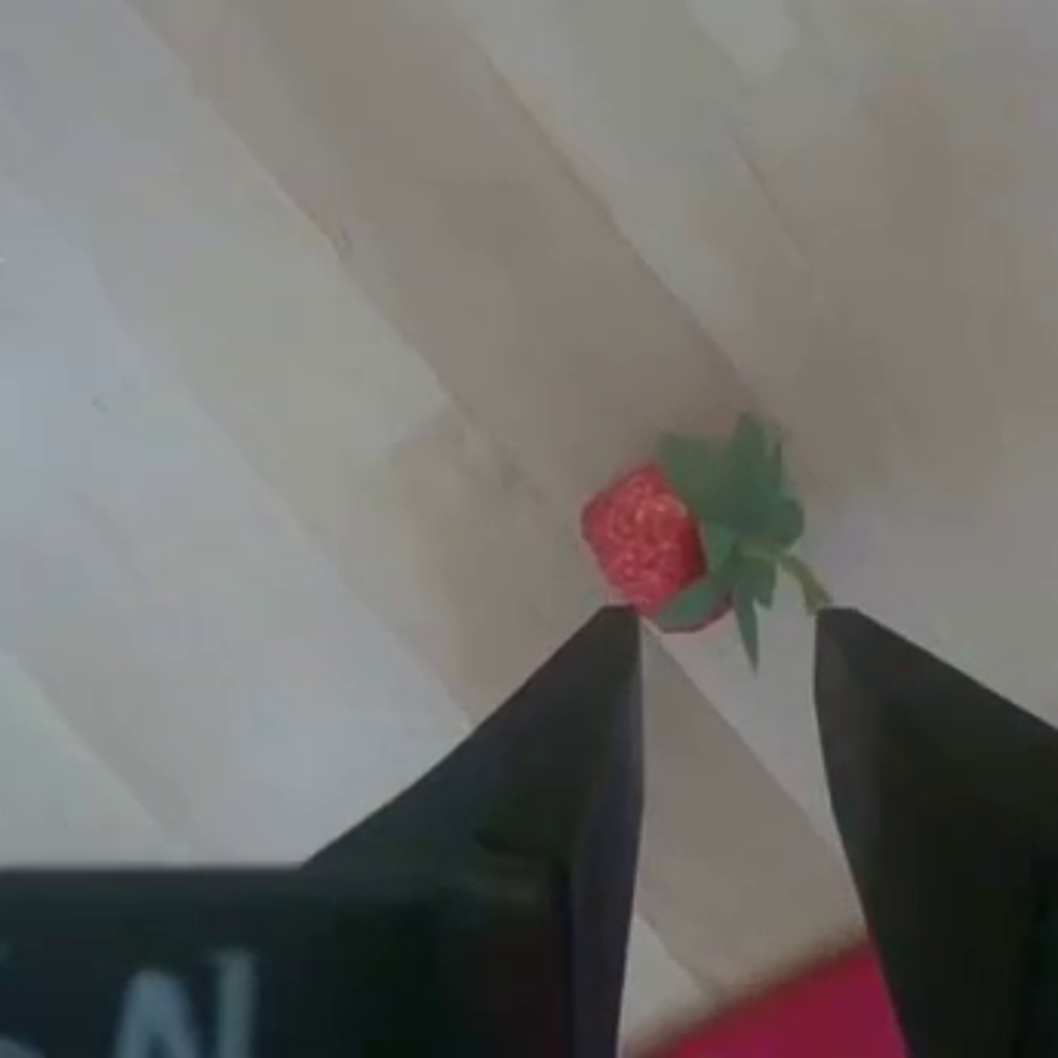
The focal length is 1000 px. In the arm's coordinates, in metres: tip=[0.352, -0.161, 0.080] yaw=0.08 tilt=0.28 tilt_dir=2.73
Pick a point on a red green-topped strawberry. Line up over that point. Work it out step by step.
Red green-topped strawberry: pixel (690, 524)
Spot straight below the gripper: (794, 505)
Error right in the picture ≈ -0.015 m
Error up in the picture ≈ 0.001 m
Picture right, in the arm's axes = (cos(yaw), sin(yaw)) = (cos(0.08), sin(0.08)) = (0.997, 0.080)
Picture up, in the arm's axes = (-sin(yaw), cos(yaw)) = (-0.080, 0.997)
Move = error right × picture right + error up × picture up = -0.015 × (0.997, 0.080) + 0.001 × (-0.080, 0.997) = (-0.015, 0.000) m
New position = tip + move = (0.352, -0.161) + (-0.015, 0.000) = (0.337, -0.161) m
Length of the move = √((-0.015)² + 0.000²) = 0.015 m
Lined up already (within 0.02 m)? 0.015 < 0.02, so yes
